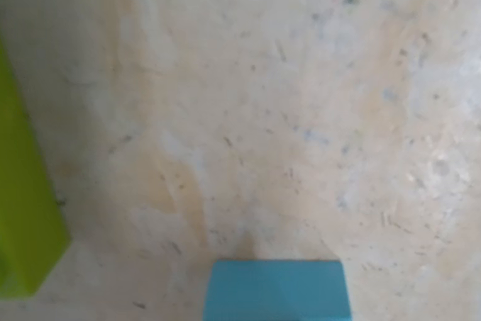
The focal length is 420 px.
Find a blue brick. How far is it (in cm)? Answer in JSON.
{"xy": [265, 296], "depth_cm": 9.0}
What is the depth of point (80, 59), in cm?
7.7
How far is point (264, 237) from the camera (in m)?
0.10
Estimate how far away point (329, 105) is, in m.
0.08
